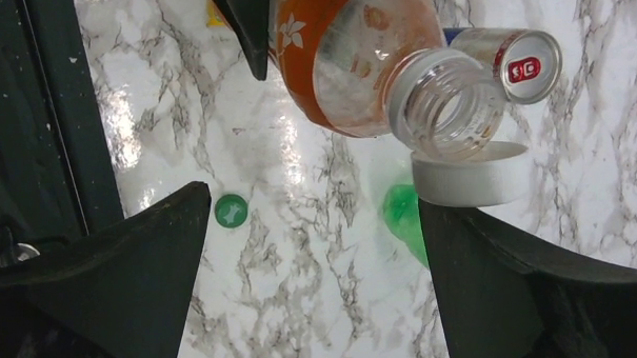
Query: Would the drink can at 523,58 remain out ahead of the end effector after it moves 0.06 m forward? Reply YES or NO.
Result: YES.
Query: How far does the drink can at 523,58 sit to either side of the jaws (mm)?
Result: Laterally, the drink can at 523,58 lies away from the gripper tips by 140 mm right.
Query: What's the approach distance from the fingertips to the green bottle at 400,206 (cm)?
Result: In the gripper's forward direction, the gap from the tips to the green bottle at 400,206 measures 12.6 cm.
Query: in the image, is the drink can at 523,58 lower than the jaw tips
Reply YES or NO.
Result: NO.
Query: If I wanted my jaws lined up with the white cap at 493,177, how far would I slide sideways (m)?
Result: The side offset from the fingertips to the white cap at 493,177 works out to 0.047 m right.
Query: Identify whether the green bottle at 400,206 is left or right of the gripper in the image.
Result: With respect to the fingers, the green bottle at 400,206 is located on the right.
